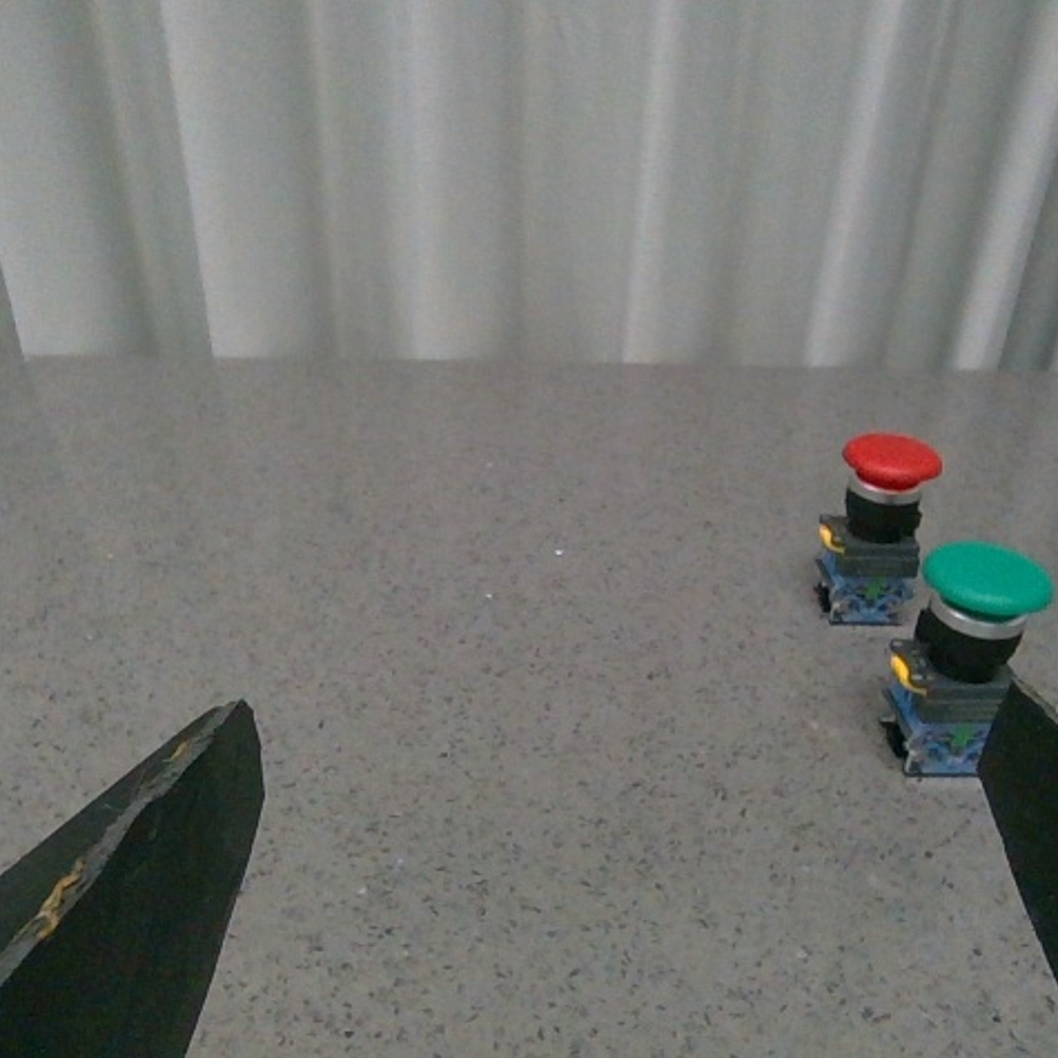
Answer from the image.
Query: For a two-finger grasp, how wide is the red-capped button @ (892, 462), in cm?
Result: 3.7 cm.
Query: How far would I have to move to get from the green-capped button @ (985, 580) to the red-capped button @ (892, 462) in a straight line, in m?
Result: 0.088 m.
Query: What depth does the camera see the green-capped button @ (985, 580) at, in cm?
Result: 27.3 cm.
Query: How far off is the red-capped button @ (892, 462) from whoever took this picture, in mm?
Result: 349 mm.
